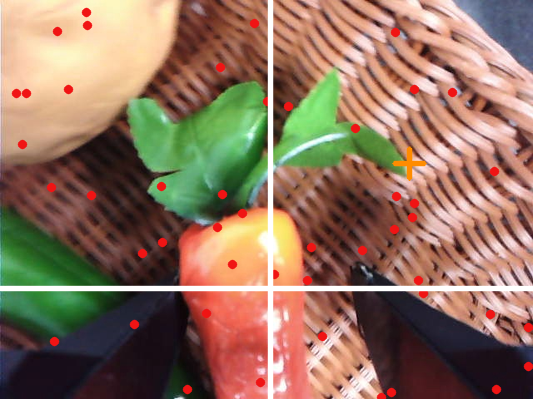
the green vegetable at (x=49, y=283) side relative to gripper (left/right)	left
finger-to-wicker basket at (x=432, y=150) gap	2.7 inches
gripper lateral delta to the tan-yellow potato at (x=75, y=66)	left 2.0 inches
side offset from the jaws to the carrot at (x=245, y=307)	left 0.3 inches
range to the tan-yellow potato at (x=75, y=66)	3.9 inches
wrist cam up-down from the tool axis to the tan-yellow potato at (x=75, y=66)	up 2.7 inches
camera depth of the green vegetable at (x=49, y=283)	4.6 inches
